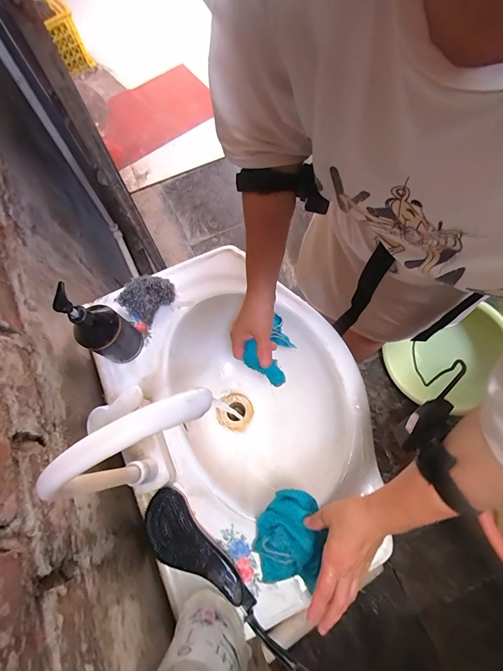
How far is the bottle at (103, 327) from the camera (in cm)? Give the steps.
Opposite edges: (52, 302), (141, 350)
Actual span ≈ 15.3 cm
Apparent span = √((141 − 52)² + (350 − 302)²) = 101 px
Focal length ≈ 320 px
Depth = focal length × actual span / apparent span = 320 × 15.3 / 101 = 48.5 cm
